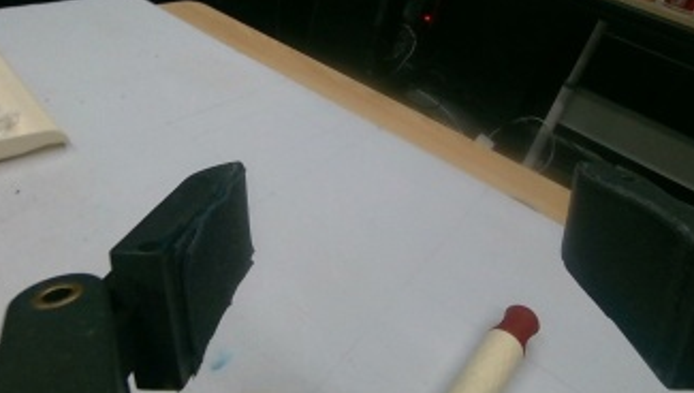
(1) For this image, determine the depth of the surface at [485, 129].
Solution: As far as I can tell, the surface at [485, 129] is 187.7 cm from the camera.
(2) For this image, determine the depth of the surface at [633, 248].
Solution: As far as I can tell, the surface at [633, 248] is 7.9 cm from the camera.
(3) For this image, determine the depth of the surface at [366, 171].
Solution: As far as I can tell, the surface at [366, 171] is 39.5 cm from the camera.
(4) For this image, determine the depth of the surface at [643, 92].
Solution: As far as I can tell, the surface at [643, 92] is 139.8 cm from the camera.
